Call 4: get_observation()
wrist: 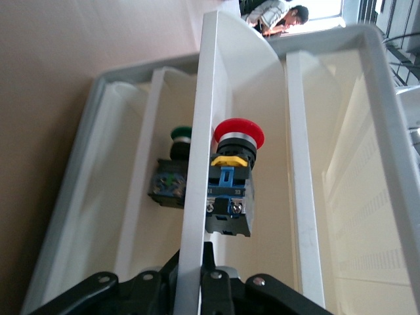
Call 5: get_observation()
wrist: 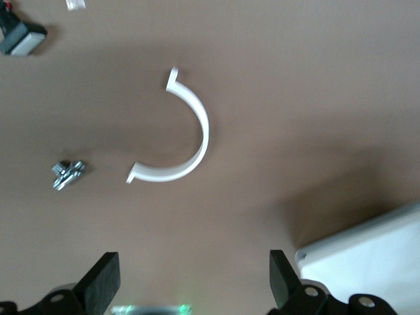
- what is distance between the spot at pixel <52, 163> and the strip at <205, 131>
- 266 mm
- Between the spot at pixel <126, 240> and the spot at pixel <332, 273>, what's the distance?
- 396 mm
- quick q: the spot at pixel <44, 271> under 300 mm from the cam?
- no
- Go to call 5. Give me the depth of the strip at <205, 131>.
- 383 mm
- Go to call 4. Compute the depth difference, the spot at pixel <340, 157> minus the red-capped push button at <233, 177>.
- 145 mm
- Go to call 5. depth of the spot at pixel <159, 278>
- 570 mm
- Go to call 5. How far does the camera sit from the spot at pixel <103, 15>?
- 323 mm
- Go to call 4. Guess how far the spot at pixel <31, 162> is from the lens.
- 216 mm
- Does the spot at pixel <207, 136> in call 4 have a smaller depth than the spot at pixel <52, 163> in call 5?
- yes
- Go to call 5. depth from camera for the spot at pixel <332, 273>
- 450 mm
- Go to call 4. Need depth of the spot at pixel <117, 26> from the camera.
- 328 mm
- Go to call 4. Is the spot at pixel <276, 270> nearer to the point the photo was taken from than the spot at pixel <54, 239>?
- no
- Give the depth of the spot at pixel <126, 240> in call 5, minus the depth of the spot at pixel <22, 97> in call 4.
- 302 mm
